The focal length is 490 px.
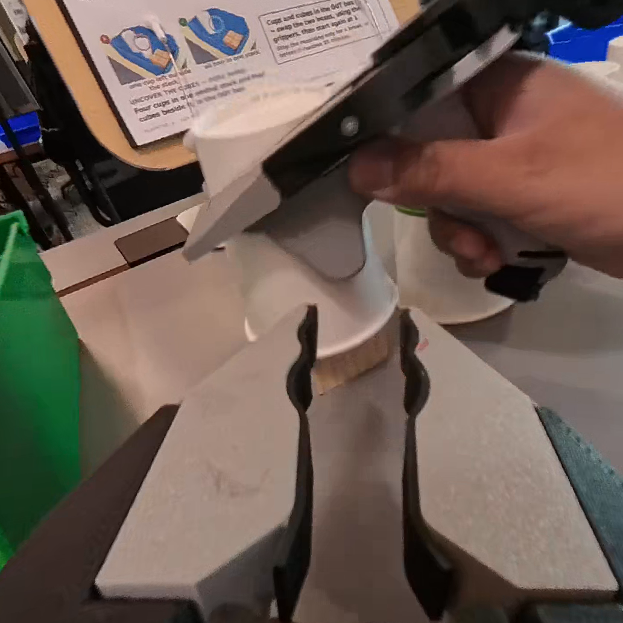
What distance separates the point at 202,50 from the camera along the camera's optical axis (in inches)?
17.25

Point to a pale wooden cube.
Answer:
(356,363)

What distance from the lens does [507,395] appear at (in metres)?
0.093

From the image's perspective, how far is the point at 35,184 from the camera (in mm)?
1916

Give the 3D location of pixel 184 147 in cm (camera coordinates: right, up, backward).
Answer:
(-10.2, 13.3, -43.5)

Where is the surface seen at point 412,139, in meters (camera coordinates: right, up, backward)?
(0.038, 0.061, -0.179)

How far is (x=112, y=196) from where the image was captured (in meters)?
1.965

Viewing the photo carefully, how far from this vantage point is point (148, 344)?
0.386 metres

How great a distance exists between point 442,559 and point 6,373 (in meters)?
0.219

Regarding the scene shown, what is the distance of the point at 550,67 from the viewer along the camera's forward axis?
165 mm

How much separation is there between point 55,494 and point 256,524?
0.631ft

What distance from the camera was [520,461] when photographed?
0.077 metres

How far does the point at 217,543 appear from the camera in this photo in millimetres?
68
